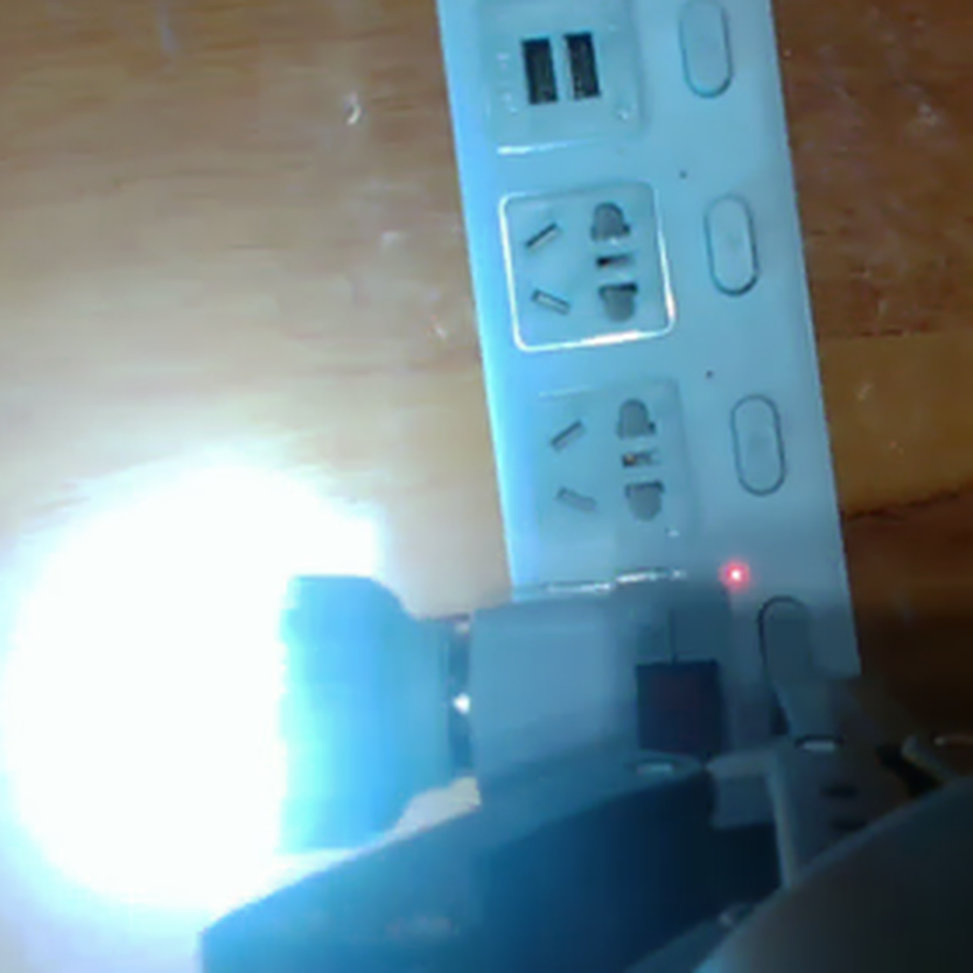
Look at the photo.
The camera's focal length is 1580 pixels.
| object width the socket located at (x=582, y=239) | 33 millimetres |
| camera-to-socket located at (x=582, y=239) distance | 330 millimetres |
